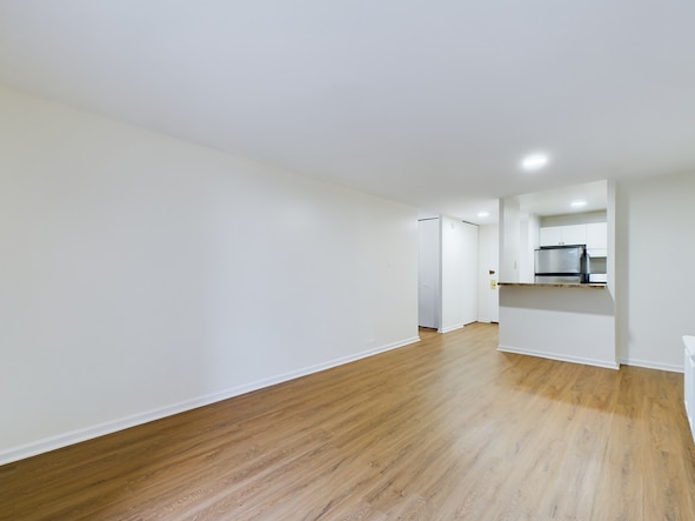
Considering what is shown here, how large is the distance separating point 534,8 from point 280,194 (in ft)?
9.07

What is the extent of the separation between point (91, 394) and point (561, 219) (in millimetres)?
7892

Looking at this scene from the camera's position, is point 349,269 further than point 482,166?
Yes

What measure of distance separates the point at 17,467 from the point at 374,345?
12.8ft

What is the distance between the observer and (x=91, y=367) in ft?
7.73

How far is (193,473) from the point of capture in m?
1.98

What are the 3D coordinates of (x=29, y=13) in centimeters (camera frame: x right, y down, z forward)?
(-151, -117, 148)

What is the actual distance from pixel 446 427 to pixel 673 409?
2.18 m

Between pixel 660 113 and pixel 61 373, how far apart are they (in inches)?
191

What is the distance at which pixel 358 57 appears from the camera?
5.87 ft

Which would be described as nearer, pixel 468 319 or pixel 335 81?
pixel 335 81

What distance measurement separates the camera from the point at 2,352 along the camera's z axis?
79.8 inches

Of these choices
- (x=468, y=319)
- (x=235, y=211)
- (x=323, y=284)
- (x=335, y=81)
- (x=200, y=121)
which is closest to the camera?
(x=335, y=81)

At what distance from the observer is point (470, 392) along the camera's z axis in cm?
334

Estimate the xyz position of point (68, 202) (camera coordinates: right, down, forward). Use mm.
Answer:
(-2053, -425, 2292)

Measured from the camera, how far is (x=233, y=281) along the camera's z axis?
127 inches

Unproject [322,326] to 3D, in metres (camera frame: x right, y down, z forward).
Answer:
(-0.33, 0.86, 4.14)

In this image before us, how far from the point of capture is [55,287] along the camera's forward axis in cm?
223

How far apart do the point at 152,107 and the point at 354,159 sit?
1.86m

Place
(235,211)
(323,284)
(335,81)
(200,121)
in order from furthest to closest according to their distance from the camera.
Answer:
(323,284) → (235,211) → (200,121) → (335,81)

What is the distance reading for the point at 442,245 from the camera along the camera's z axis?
6563 mm

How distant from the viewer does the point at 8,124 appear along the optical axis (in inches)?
81.8
